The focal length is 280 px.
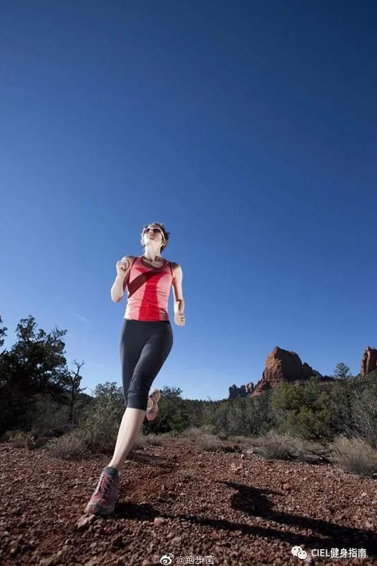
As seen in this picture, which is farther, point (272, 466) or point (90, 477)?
point (272, 466)

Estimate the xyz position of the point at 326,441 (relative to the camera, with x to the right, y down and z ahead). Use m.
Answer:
(6.49, 7.53, 13.09)

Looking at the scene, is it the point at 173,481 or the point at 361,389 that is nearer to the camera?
the point at 173,481

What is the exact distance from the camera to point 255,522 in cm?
202

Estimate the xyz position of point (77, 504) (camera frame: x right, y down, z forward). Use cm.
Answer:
(-91, 182, 226)

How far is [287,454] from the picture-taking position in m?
6.02

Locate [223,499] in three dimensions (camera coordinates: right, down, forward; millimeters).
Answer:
(313, 1971, 2505)

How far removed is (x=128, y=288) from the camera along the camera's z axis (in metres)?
3.14

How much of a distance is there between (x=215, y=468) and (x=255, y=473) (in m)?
0.58

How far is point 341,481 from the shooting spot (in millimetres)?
3474

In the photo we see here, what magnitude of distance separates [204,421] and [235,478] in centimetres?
3323

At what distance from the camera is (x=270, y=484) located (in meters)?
3.21

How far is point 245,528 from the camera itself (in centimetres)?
192

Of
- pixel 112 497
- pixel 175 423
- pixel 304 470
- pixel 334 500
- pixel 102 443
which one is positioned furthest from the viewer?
pixel 175 423

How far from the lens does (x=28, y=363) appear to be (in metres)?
18.6

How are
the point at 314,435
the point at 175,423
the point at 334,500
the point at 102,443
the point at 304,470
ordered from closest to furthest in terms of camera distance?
the point at 334,500 → the point at 304,470 → the point at 102,443 → the point at 314,435 → the point at 175,423

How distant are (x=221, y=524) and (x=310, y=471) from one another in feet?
9.28

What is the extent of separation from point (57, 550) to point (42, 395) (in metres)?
20.9

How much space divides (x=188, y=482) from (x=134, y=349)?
5.35 feet

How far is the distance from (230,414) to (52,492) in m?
35.7

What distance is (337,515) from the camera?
2.27 m

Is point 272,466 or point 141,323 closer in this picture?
point 141,323

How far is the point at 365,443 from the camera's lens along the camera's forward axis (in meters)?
6.89
